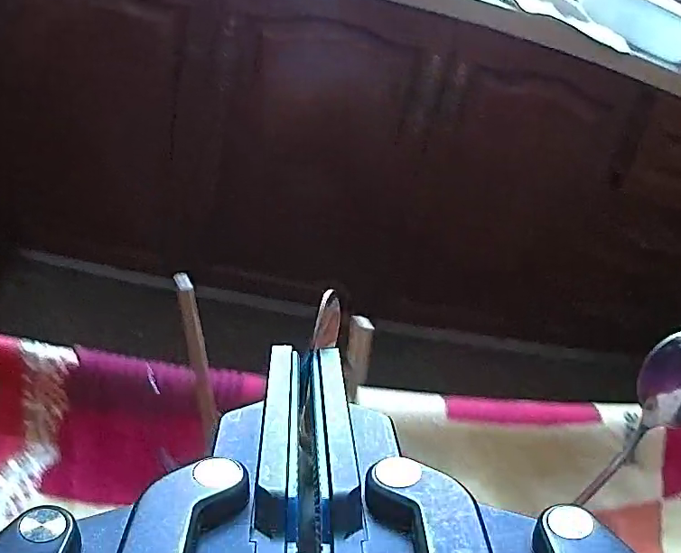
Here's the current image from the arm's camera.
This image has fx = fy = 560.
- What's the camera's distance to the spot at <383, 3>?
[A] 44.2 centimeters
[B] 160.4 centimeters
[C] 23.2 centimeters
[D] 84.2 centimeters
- D
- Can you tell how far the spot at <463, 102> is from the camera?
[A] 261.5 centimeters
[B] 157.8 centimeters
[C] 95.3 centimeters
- C
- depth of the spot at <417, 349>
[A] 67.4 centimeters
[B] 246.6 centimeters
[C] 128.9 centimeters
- C
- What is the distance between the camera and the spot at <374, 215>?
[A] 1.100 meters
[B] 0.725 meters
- A
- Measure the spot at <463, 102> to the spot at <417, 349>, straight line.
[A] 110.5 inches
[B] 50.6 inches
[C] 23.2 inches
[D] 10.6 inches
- C
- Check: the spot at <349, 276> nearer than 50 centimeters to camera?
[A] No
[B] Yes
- A
